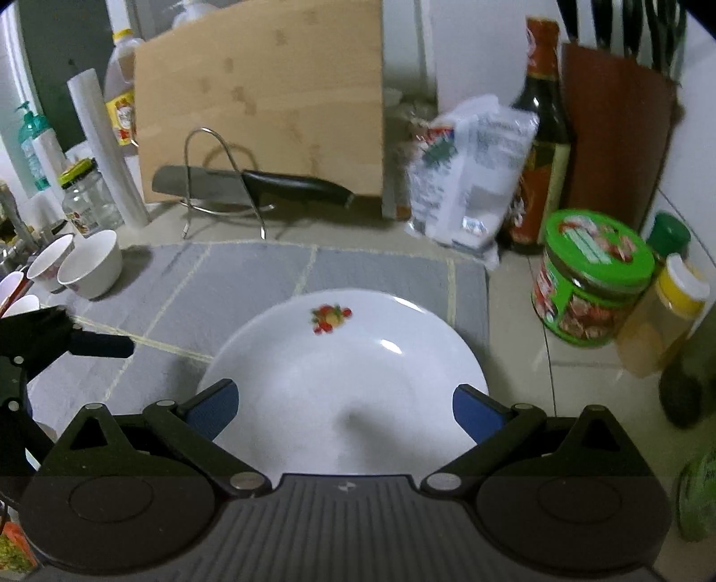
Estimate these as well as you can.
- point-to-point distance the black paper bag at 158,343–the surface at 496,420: black paper bag not found
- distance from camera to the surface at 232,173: 0.349 metres
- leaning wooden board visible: yes
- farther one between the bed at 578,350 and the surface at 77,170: bed not found
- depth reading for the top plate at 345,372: 0.239 metres
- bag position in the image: 470,170
